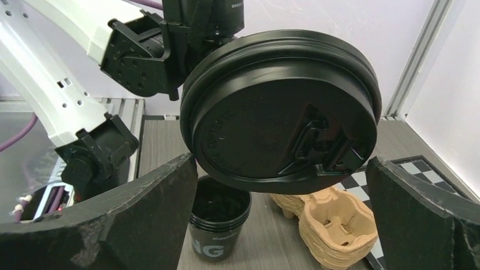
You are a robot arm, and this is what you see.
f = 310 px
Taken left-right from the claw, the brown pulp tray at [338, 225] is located 3 inches right.
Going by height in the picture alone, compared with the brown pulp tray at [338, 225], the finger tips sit higher.
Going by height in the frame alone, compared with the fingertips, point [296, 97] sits higher.
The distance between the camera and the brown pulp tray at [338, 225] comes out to 20 inches.
